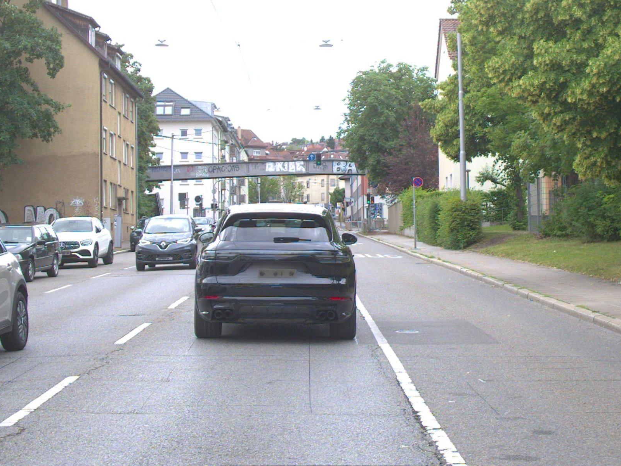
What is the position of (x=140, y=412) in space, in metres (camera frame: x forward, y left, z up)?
(10.48, 1.34, -1.40)

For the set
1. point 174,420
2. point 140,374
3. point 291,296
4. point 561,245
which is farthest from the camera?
point 561,245

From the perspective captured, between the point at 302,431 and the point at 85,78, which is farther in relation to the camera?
the point at 85,78

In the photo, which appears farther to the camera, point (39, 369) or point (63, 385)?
point (39, 369)

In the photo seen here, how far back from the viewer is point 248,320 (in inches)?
599

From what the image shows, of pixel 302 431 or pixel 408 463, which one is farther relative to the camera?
pixel 302 431

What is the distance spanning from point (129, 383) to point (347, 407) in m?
2.42

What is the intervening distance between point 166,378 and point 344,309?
3.10 m

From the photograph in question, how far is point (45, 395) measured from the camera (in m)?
11.5

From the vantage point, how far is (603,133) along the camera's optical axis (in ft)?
88.0

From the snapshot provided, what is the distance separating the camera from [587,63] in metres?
26.0

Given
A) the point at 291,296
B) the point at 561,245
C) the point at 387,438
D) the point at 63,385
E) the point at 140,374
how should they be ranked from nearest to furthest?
the point at 387,438 → the point at 63,385 → the point at 140,374 → the point at 291,296 → the point at 561,245

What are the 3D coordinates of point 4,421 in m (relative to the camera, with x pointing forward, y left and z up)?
(10.10, 2.32, -1.41)

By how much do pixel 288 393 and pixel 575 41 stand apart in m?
16.4

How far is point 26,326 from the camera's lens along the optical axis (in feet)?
49.4

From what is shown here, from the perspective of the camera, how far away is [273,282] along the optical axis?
1507 centimetres

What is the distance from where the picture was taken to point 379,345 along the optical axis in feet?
52.2

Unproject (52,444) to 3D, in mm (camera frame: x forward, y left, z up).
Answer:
(8936, 1728, -1410)

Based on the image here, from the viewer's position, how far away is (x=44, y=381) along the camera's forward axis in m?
12.5

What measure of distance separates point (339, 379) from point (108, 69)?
2324 inches

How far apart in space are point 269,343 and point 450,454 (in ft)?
24.3

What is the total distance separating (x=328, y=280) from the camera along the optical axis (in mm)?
15191

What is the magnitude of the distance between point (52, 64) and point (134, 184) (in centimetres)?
1074
